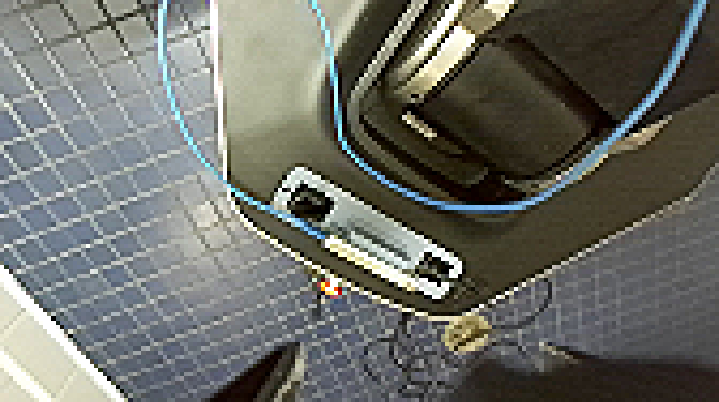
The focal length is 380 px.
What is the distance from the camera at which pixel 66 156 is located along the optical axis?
2.035ft

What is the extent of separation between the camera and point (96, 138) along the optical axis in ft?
2.027

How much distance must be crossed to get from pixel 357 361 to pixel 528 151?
734 millimetres

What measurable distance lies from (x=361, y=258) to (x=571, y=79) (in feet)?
0.726

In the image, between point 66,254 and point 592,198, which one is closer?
point 592,198

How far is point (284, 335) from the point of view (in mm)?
840

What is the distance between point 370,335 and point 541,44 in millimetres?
756

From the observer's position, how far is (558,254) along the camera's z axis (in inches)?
18.07

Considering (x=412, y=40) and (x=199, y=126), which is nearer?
(x=412, y=40)

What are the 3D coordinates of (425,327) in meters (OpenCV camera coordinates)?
(0.171, 0.277, 0.913)

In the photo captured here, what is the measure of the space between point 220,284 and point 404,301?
47.4 cm

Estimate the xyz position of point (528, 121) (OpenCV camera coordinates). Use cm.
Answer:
(13.7, -7.0, 30.0)

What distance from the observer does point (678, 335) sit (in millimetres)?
1066

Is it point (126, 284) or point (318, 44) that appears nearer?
point (318, 44)

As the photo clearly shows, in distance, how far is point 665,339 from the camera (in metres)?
1.065

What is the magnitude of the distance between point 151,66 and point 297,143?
0.388m

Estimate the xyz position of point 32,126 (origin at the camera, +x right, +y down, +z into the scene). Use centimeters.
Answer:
(-50.5, -13.4, 59.6)

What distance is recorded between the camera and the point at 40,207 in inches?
25.41

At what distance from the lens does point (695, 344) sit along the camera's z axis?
1092mm

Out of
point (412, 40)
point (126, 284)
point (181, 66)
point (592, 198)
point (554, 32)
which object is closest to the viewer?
point (554, 32)

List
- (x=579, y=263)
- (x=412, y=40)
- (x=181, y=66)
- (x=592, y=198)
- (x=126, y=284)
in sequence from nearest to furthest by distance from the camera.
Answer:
(x=412, y=40), (x=592, y=198), (x=181, y=66), (x=126, y=284), (x=579, y=263)

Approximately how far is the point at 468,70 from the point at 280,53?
0.156 meters

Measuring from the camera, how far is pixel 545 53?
251mm
